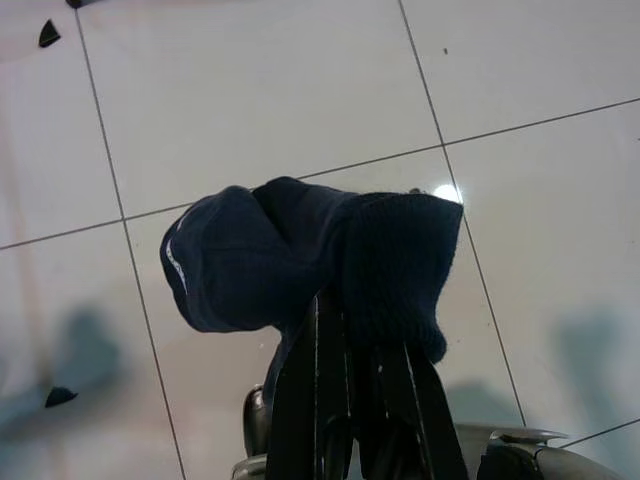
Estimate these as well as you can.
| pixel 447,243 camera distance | 8.6cm |
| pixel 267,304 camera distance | 12.9cm |
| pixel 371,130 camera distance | 73.0cm |
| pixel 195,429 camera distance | 65.7cm |
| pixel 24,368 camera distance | 65.0cm |
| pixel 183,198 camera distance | 69.2cm |
